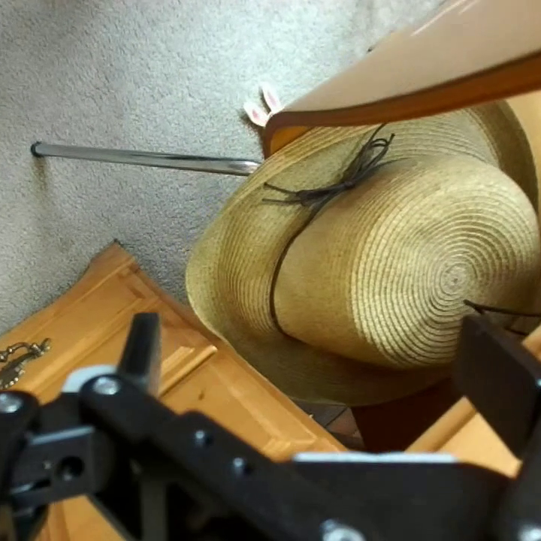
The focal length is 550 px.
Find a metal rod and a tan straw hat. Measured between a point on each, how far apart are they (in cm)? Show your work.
Metal rod: at (230, 166), depth ≈ 49.1 cm
Tan straw hat: at (330, 286), depth ≈ 38.8 cm
Difference across the image ≈ 12.3 cm
Depth difference = 49.1 - 38.8 = 10.3 cm
Straight-line distance = sqrt(difference across the image^2 + depth difference^2) = sqrt(12.3^2 + 10.3^2) = 16.0 cm
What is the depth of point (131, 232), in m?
0.807
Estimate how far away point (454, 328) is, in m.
0.407
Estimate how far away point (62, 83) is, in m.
0.730
